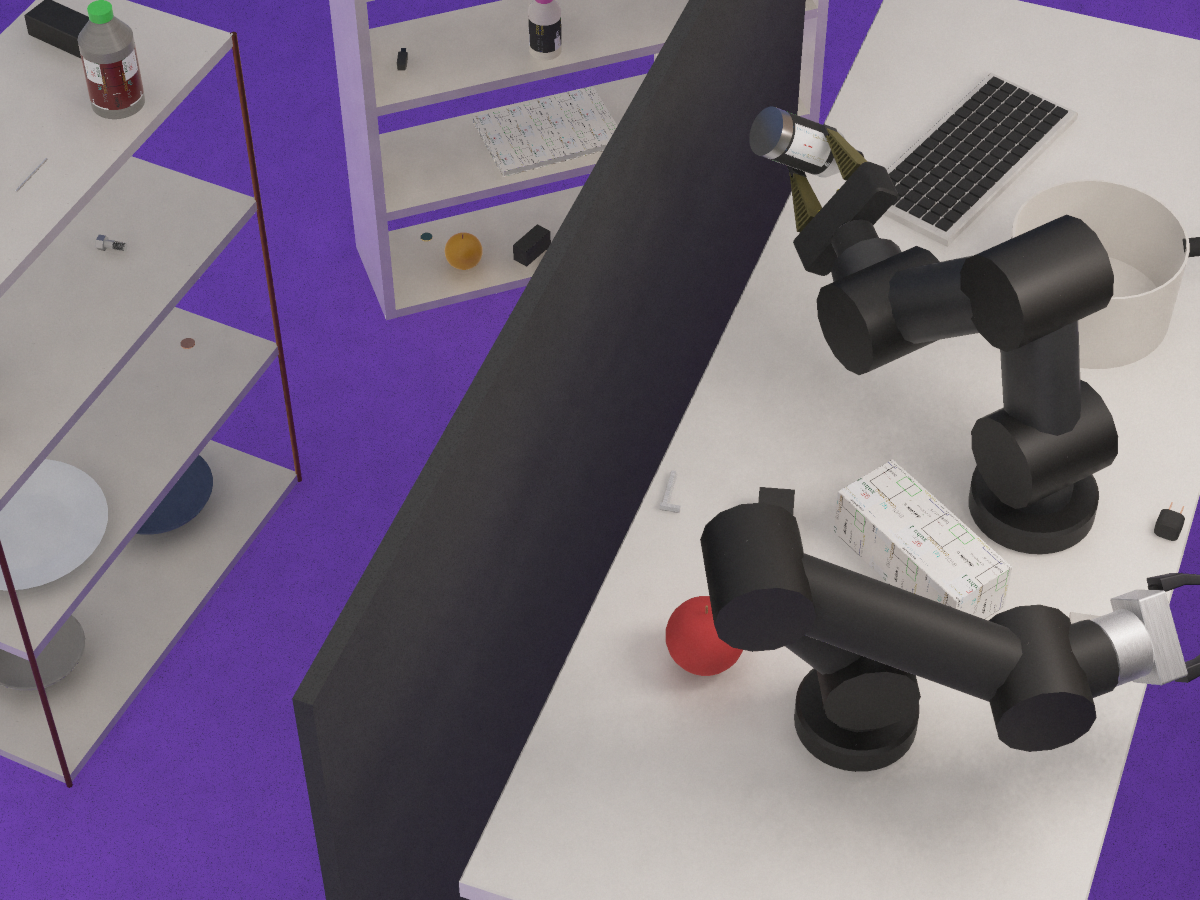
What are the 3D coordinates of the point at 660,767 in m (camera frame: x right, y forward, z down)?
(0.060, 2.394, 0.316)

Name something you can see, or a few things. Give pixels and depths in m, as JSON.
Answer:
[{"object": "box", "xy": [920, 542], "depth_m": 2.500}, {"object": "charger", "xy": [1169, 524], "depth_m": 2.570}]

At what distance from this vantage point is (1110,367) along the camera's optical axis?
9.050ft

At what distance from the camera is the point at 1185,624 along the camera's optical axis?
3.58 m

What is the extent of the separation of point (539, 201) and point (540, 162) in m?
0.28

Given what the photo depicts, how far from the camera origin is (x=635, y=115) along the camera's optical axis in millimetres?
2695

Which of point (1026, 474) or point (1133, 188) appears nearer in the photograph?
point (1026, 474)

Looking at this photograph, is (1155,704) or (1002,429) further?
(1155,704)

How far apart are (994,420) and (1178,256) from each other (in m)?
0.42

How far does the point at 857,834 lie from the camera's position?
2.34 metres

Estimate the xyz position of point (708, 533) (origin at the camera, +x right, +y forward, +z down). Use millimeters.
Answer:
(101, 2245, 78)

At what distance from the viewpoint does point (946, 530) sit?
8.236 ft

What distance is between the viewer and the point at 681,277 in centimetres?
308.5

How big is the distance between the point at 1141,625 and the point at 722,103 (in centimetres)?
104.5

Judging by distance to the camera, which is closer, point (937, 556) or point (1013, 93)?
point (937, 556)

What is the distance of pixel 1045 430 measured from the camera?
2.48 m

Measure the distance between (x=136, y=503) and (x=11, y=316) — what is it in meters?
0.33

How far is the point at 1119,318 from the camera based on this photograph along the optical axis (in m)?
2.70
